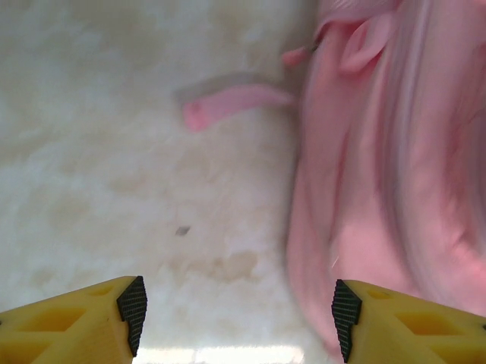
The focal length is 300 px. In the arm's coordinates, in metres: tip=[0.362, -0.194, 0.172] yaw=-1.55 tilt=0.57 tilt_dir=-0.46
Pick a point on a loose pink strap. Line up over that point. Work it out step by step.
Loose pink strap: at (231, 102)
Going straight down, the gripper lands at: (185, 234)
Gap right in the image ≈ 0.037 m
Gap up in the image ≈ 0.111 m
Image right, in the arm's axes = (cos(yaw), sin(yaw)) = (cos(-1.55), sin(-1.55)) = (0.021, -1.000)
Image up, in the arm's axes = (-sin(yaw), cos(yaw)) = (1.000, 0.021)
Move = gap right × image right + gap up × image up = 0.037 × (0.021, -1.000) + 0.111 × (1.000, 0.021) = (0.112, -0.035) m
Target = tip + move = (0.362, -0.194) + (0.112, -0.035) = (0.474, -0.229) m
Length of the move = √(0.112² + (-0.035)²) = 0.117 m
Already lined up (within 0.02 m)? 0.117 ≥ 0.02, so no
